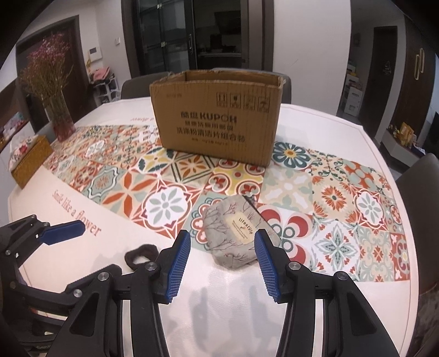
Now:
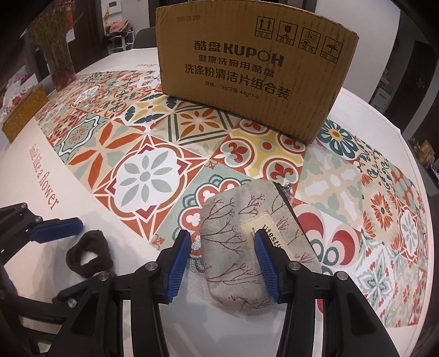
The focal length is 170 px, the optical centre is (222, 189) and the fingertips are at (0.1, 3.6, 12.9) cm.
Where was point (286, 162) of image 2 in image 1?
[251, 182]
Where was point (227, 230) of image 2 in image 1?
[217, 222]
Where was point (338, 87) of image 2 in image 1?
[274, 126]
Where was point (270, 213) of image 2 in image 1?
[243, 211]
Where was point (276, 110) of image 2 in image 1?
[239, 150]
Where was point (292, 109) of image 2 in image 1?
[249, 147]
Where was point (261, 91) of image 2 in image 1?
[228, 140]
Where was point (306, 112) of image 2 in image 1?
[258, 147]
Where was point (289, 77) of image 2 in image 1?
[242, 128]
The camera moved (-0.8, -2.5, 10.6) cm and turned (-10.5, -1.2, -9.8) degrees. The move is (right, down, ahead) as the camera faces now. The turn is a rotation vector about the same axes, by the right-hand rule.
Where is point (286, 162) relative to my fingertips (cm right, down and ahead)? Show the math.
In image 1: (251, 182)
Lens distortion: too large to triangulate
Depth ~ 17.2 cm
Right of the camera ~ 6.9 cm
Down from the camera ~ -2.8 cm
From the fingertips = (right, down, depth) - fingertips = (6.9, -2.8, 17.2) - (0.1, 3.6, 12.9) = (6.8, -6.4, 4.3) cm
Between the fingers? no
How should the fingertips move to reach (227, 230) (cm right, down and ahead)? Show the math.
In image 1: (217, 222)
Lens distortion: small
Without the rotation = (217, 222) rotated by (10.5, 1.2, 9.8) degrees = (218, 190)
Disparity in y = 190 - 230 = -40 px
Pixels from centre = 190 - 189 = 1 px
Depth = (focal length * move down - pixels from centre * move ahead) / disparity = (170 * (-2.5) - 1 * 10.6) / (-40) = (-425 - 10.6) / (-40) = -435.6 / (-40) = 10.9 cm
Right of the camera = (x - centre x) * depth / focal length = (227 - 222) * 10.9 / 170 = 0.3 cm
Down from the camera = (y - centre y) * depth / focal length = (230 - 189) * 10.9 / 170 = 2.6 cm
From the fingertips = (right, down, depth) - fingertips = (0.3, 2.6, 10.9) - (0.1, 3.6, 12.9) = (0.2, -1.0, -2.0) cm
Between the fingers? maybe
